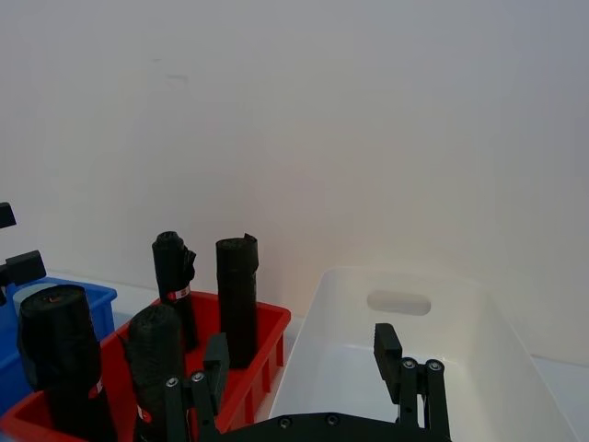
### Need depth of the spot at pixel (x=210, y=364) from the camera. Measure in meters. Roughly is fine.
approximately 0.15 meters

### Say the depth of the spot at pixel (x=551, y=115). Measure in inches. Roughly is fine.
approximately 15 inches

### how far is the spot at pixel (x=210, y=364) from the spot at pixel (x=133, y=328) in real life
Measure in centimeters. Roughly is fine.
approximately 14 centimeters

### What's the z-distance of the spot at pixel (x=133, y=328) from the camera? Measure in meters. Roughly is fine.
approximately 0.26 meters

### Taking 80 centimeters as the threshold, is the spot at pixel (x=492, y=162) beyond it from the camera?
no

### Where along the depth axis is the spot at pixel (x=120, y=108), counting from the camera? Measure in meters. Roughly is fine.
approximately 0.55 meters

